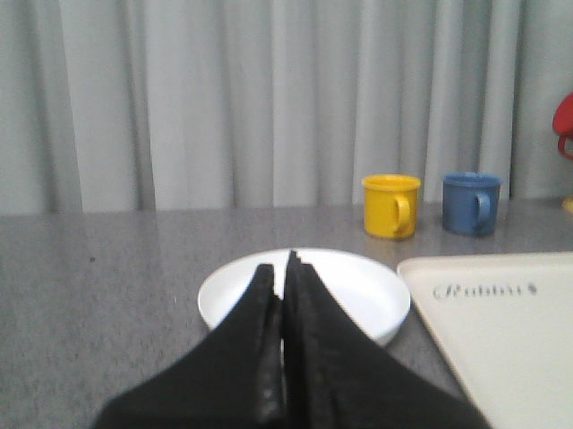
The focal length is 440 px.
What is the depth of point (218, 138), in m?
0.709
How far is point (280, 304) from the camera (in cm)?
11.7
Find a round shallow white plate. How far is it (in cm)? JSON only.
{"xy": [352, 290], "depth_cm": 42.7}
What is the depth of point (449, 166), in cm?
72.5
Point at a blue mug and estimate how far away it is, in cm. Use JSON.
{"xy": [471, 203], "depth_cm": 56.1}
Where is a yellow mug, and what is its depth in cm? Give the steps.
Position in the image: (391, 206)
Opposite edges: (364, 207), (417, 207)
Size in the image = 417 − 364 = 53 px
True size ≈ 6.7 cm
Depth = focal length × true size / size in the image = 440 × 6.7 / 53 = 55.6 cm
